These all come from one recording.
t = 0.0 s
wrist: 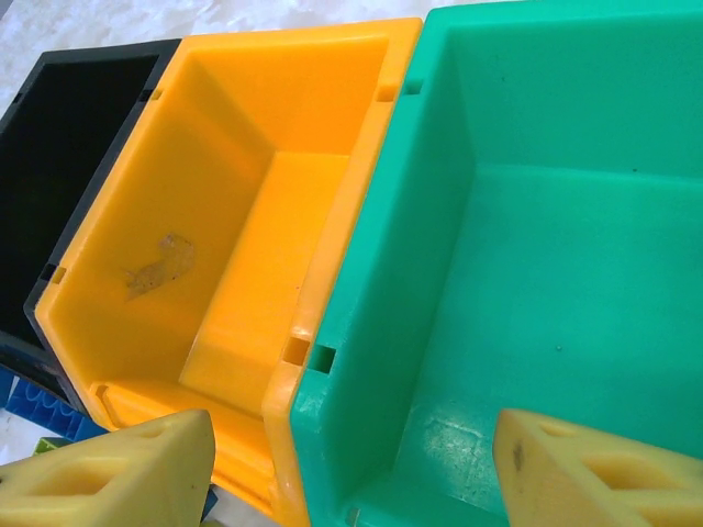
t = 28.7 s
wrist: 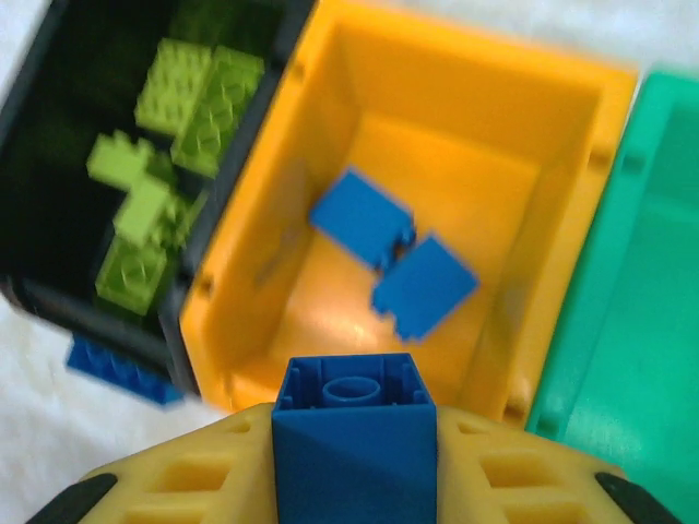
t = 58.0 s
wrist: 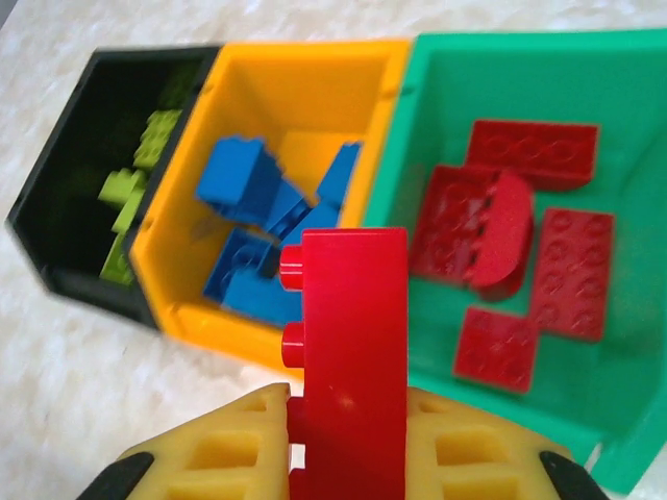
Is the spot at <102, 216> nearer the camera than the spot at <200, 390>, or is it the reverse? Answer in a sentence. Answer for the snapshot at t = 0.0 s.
The spot at <102, 216> sits closer.

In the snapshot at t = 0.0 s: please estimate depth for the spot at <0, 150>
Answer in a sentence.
The spot at <0, 150> sits about 24.1 cm away.

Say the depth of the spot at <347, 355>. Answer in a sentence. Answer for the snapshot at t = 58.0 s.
It's roughly 6.8 cm from the lens.

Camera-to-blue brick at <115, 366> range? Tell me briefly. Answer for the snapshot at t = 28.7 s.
About 22.2 cm.

